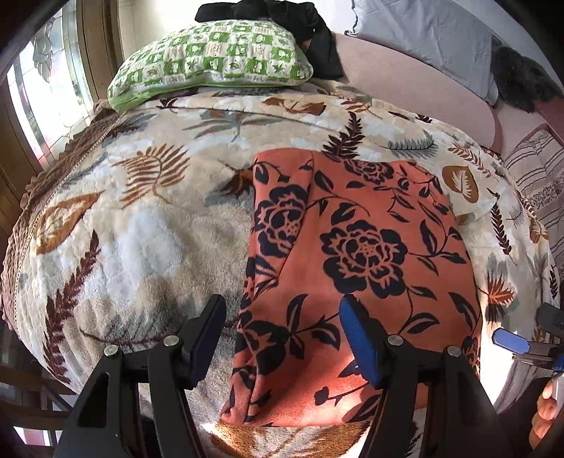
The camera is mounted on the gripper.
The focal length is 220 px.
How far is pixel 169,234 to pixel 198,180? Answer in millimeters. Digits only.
89

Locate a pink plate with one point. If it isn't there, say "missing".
missing

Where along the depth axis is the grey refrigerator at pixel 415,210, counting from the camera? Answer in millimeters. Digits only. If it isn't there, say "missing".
missing

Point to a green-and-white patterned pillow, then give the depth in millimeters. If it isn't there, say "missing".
212,63, 326 mm

